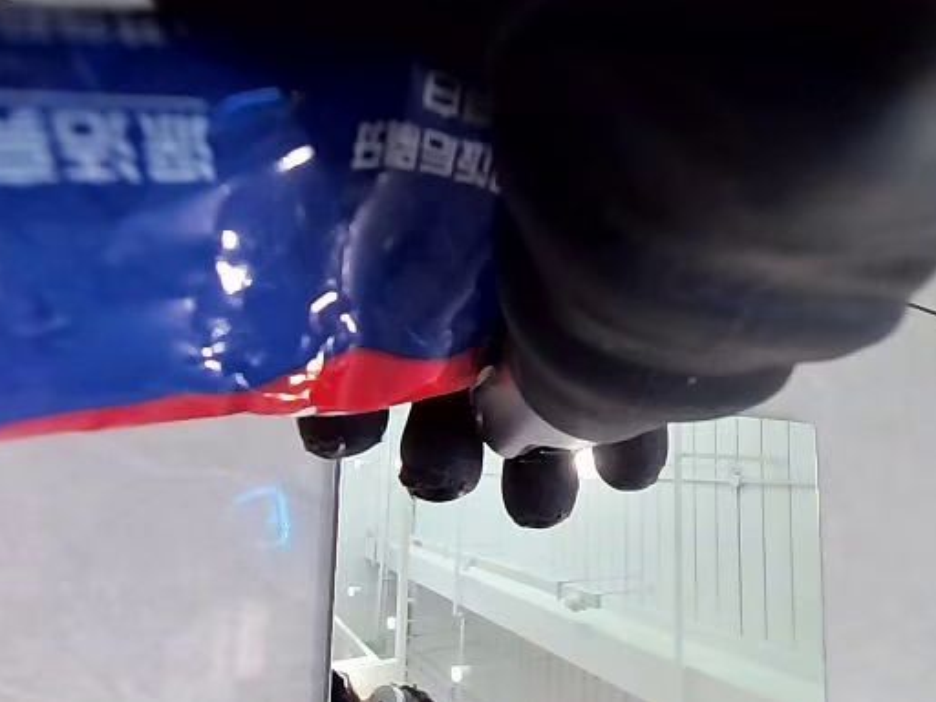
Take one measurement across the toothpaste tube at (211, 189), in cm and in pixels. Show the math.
Real span ≈ 4.7 cm
Endpoints: (211, 39), (211, 415)
Apparent span = 415 - 39 = 376 px
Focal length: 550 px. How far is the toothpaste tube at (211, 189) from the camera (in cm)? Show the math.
Depth = focal length · real span / apparent span = 550 · 4.7 / 376 = 6.9 cm
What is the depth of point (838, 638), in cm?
75.9
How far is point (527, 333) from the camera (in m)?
0.079
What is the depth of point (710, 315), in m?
0.067
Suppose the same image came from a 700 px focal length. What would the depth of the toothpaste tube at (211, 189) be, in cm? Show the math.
Depth = focal length · real span / apparent span = 700 · 4.7 / 376 = 8.8 cm
